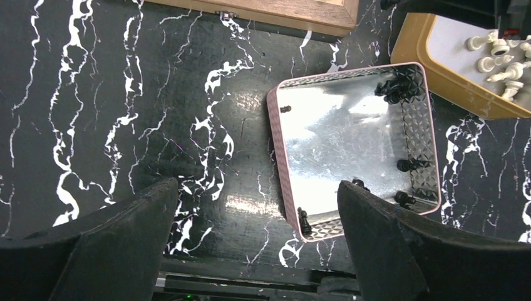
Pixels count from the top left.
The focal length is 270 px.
The pawn near <487, 63> lies to the gripper's right.
In the pointing direction, the distance still to close between the jaws and the pawn near <487, 63> is 0.228 metres.
